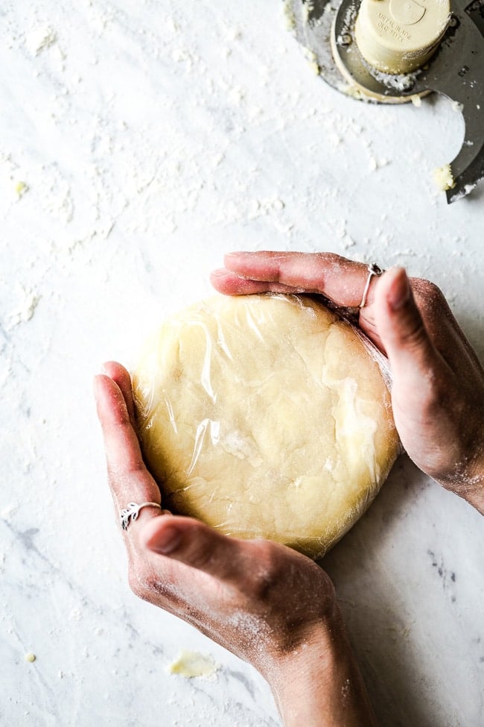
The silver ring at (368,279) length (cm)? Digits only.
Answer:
2.1
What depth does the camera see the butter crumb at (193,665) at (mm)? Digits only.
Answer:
439
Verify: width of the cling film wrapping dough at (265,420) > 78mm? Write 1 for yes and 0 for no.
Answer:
1
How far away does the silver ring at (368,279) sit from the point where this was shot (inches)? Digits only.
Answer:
16.0
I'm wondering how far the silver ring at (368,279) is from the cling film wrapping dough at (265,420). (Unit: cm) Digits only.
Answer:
7.7
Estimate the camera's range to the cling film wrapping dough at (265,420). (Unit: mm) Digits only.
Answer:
401
